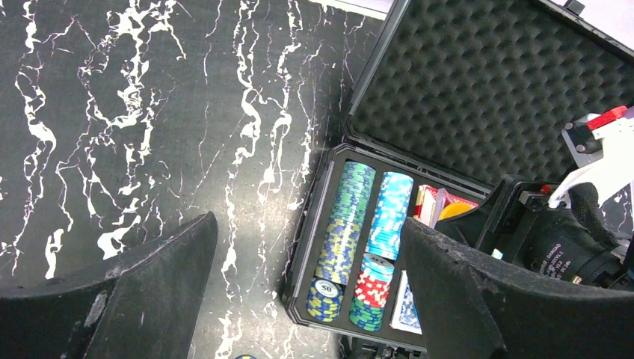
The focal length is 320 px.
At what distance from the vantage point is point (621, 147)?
22.6 cm

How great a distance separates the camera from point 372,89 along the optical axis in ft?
1.223

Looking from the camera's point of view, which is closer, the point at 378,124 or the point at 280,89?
the point at 378,124

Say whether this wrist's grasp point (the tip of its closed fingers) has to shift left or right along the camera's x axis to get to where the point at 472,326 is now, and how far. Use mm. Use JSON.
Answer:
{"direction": "right", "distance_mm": 44}

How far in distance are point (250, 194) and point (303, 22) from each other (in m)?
0.247

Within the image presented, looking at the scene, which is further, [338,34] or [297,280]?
[338,34]

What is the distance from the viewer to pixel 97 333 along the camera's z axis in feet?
0.221

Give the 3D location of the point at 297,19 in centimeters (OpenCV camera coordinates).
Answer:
(-1.8, -22.3, 43.9)

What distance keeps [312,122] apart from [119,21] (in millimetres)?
256

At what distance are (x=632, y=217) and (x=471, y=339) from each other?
2.431 ft

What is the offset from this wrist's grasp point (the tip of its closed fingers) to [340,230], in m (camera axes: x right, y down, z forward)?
(0.034, 0.034, 0.202)

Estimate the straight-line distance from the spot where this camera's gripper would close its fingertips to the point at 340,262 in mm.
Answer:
210

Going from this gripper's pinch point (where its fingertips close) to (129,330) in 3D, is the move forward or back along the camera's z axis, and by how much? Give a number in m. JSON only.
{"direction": "back", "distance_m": 0.070}

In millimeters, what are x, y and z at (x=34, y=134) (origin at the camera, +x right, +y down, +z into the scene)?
(-290, -51, 335)

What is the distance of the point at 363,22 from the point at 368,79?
0.574 ft

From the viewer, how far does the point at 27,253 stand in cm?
32.2

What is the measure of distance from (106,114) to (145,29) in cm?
11.2

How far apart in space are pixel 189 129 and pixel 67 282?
332mm

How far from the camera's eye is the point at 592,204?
0.246 meters

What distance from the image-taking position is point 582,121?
0.242 m

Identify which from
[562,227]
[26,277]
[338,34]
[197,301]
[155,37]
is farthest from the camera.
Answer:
[338,34]

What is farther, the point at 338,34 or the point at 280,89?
the point at 338,34

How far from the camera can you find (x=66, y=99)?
34.7 cm

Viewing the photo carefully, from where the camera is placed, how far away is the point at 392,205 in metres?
0.372

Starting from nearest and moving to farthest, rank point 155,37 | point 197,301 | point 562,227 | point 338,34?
point 197,301 < point 562,227 < point 155,37 < point 338,34

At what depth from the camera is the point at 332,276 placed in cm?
34.1

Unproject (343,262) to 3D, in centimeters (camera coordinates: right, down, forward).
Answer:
(3.5, 8.6, 34.6)
